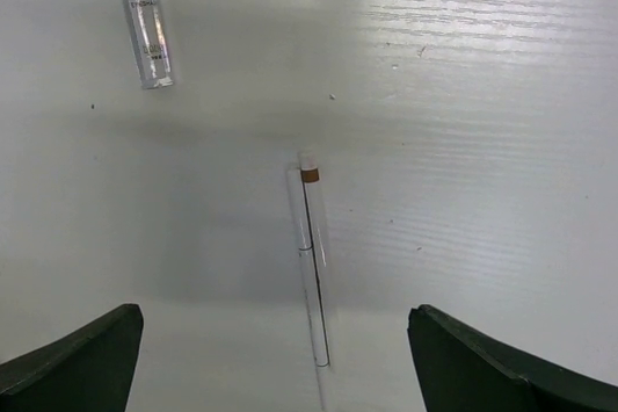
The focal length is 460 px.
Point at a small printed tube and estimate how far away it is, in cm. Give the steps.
Location: (148, 24)
Opposite edges: (128, 26), (163, 19)
Span in pixels = √((163 − 128)² + (26 − 19)²) = 36 px
Actual span ≈ 1.6 cm
Distance from the camera = focal length × actual span ÷ span in pixels = 460 × 1.6 ÷ 36 = 20.4 cm
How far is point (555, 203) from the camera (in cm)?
20.9
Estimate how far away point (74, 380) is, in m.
0.099
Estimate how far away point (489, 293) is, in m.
0.232
